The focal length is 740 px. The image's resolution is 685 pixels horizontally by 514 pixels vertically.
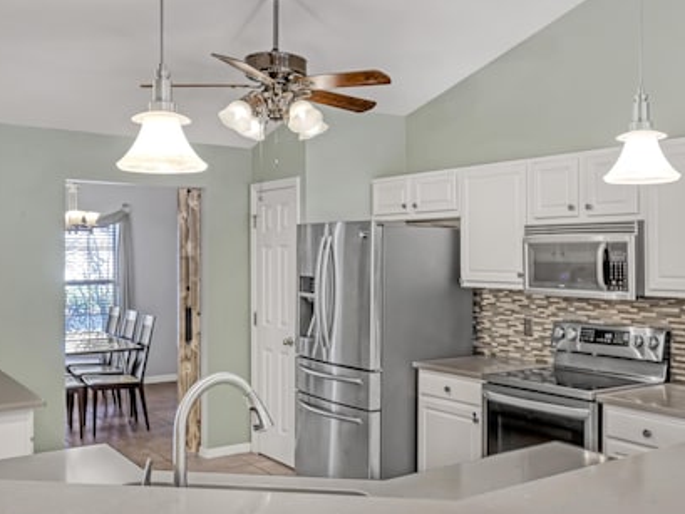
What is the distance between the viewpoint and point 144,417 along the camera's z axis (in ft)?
21.0

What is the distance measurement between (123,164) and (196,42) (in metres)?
2.27

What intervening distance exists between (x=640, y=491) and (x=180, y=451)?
1070 millimetres

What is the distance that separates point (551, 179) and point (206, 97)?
217 centimetres

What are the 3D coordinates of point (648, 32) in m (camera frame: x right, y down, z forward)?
(1.54, -1.13, 3.64)

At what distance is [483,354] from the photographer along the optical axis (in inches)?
178

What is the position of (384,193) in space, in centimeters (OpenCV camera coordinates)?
(29, -43, 500)

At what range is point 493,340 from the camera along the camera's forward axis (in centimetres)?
447

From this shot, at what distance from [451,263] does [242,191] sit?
1844mm

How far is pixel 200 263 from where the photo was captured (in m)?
5.45

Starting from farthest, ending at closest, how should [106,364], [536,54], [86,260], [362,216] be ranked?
1. [86,260]
2. [106,364]
3. [362,216]
4. [536,54]

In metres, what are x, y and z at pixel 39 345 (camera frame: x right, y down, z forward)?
(-1.91, 0.56, 4.78)

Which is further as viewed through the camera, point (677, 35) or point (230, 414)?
point (230, 414)

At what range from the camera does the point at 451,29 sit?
408 cm

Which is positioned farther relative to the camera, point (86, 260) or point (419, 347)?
point (86, 260)

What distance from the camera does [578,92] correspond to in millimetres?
3989

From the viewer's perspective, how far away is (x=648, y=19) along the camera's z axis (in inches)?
143

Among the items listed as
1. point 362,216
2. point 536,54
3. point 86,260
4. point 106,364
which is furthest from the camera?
point 86,260

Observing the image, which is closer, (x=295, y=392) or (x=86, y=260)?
(x=295, y=392)

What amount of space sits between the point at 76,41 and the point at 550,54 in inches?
99.6

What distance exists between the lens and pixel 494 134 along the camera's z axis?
451cm

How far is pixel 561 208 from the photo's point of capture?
3.73m

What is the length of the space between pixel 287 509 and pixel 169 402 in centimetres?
654
